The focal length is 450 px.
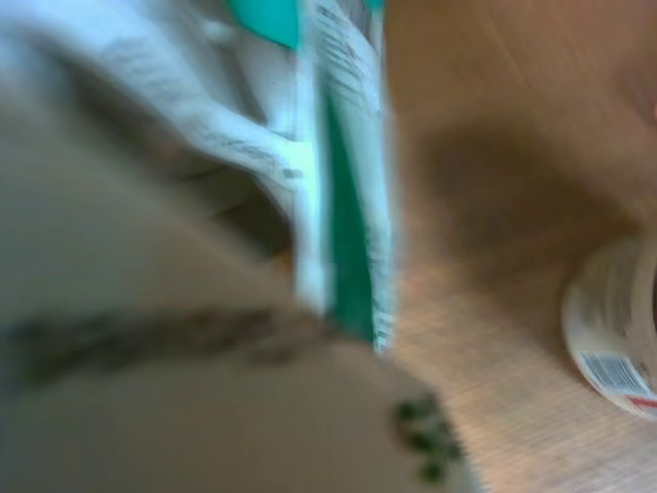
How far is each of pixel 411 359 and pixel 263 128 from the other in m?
0.105

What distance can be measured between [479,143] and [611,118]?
62 millimetres

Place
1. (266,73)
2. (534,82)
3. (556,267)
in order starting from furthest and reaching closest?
(534,82)
(556,267)
(266,73)

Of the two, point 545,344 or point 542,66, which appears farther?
point 542,66

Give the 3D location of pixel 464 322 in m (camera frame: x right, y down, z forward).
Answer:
(0.056, 0.031, 0.179)

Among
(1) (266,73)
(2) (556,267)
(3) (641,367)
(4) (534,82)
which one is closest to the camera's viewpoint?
(3) (641,367)

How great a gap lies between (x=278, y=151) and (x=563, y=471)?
159mm

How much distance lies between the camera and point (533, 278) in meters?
0.180

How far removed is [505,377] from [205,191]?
13.5 cm

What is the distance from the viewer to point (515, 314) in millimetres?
178

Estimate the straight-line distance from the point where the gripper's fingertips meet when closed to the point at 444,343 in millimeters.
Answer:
93

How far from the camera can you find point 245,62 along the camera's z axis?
0.521 ft

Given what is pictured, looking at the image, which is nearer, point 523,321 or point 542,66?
point 523,321

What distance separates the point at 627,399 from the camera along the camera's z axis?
146mm

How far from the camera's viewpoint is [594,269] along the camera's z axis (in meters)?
0.162

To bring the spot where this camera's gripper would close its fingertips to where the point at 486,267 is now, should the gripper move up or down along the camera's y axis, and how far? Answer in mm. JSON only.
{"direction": "up", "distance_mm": 26}

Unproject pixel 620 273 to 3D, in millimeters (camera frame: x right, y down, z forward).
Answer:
(98, 9, 143)

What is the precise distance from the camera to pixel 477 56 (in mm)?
206

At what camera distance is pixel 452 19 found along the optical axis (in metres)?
0.212

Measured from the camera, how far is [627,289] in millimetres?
136

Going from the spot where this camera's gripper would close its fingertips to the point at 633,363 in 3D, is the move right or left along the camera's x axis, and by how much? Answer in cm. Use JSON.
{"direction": "right", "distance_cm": 9.1}

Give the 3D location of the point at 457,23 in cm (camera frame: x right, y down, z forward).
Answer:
(6.3, -10.8, 21.1)

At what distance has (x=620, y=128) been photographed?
0.192m

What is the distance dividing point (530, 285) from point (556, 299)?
12 mm

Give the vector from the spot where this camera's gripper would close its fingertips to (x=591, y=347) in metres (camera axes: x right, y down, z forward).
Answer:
(0.089, 0.001, 0.058)

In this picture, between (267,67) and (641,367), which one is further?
(267,67)

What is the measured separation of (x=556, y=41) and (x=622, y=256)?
4.60 inches
